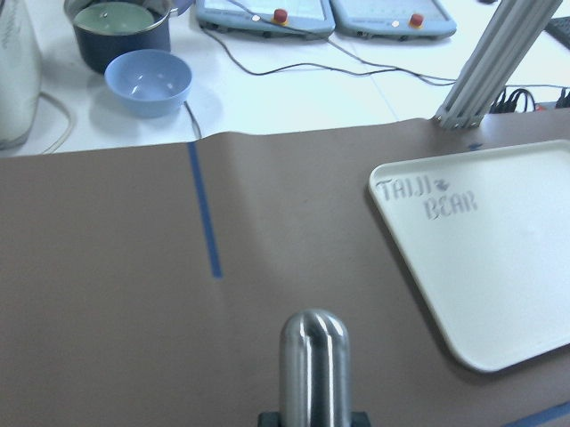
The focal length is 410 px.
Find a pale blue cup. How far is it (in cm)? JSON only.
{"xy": [149, 80], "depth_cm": 71.2}
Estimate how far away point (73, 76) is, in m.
0.721
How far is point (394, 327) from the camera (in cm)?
41.9
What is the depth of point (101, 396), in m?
0.337
